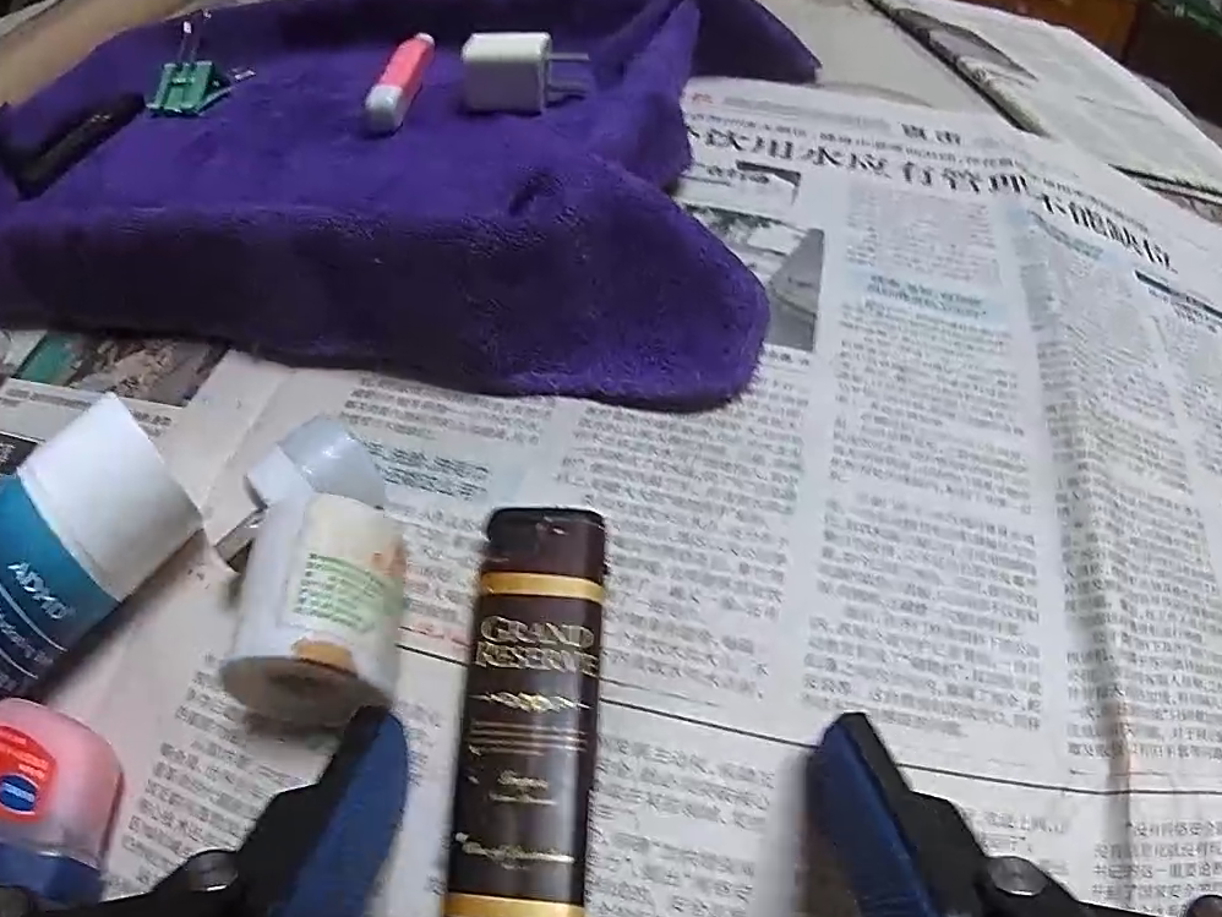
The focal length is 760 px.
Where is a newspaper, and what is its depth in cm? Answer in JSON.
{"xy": [1058, 487], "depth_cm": 15.2}
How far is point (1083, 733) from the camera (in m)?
0.120
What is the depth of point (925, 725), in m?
0.123
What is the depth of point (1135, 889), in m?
0.101
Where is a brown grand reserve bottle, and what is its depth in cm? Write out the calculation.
Position in the image: (527, 747)
Opposite edges: (460, 731), (596, 738)
Apparent size = √((596 − 460)² + (738 − 731)²) = 136 px
True size ≈ 2.1 cm
Distance from the camera = focal length × true size / apparent size = 760 × 2.1 / 136 = 11.7 cm
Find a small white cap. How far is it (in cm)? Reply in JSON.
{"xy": [98, 482], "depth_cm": 11.5}
